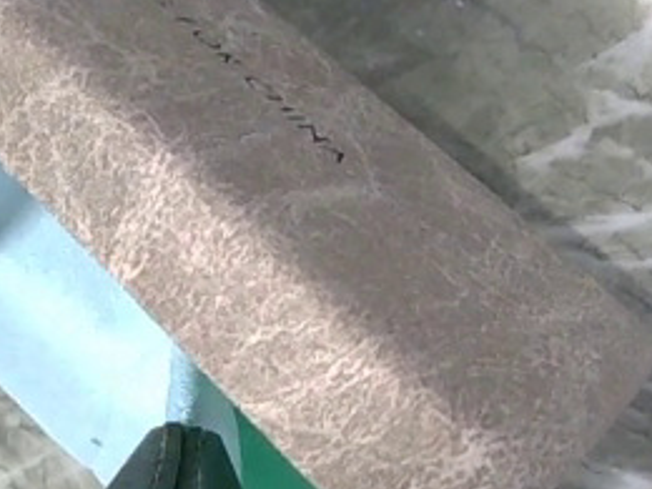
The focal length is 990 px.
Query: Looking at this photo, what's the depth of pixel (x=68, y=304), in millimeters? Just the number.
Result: 198
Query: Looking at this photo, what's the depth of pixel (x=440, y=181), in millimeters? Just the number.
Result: 146
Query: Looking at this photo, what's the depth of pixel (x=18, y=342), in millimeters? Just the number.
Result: 204
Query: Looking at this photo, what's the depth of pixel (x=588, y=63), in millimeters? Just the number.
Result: 166
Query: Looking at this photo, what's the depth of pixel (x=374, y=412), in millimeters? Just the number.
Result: 108
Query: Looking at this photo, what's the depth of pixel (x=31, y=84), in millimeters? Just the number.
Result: 114
